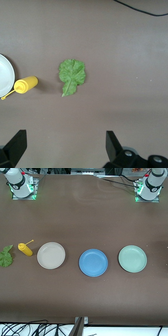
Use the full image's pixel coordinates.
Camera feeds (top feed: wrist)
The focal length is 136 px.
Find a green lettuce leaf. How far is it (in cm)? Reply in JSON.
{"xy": [72, 75], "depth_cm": 56.9}
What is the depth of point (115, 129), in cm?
63.3
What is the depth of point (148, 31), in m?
0.561
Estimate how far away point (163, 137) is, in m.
0.641
